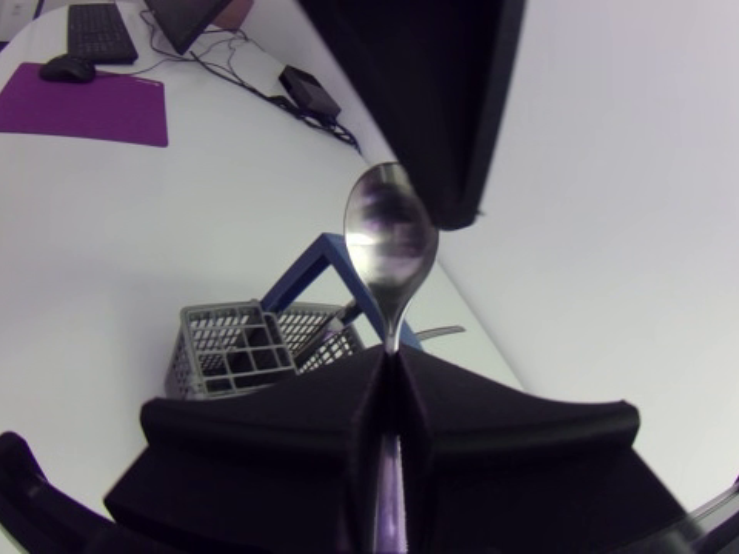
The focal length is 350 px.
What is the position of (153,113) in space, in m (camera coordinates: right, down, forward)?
(-0.394, -0.284, 0.489)

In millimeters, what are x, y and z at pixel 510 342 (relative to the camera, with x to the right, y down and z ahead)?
(299, 143, 698)

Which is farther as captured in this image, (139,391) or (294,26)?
(294,26)

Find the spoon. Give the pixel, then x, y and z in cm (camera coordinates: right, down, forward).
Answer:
(390, 253), at (0.6, -0.7, 10.8)

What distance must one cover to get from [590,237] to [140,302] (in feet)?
2.373

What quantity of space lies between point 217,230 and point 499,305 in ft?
1.868

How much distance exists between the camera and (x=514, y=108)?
2.163ft

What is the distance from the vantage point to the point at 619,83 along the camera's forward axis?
0.492 meters

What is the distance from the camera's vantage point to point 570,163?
592mm

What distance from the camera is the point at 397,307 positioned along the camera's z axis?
10.8 centimetres

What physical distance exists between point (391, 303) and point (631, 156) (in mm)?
674

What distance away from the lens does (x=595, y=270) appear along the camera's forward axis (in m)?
0.575

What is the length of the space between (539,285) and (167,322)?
2.127ft

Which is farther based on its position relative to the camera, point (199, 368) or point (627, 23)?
point (627, 23)

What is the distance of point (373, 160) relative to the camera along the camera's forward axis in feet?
3.068

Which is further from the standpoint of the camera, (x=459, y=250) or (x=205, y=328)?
(x=459, y=250)

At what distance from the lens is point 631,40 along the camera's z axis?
449 millimetres

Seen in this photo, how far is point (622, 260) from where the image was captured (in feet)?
1.759
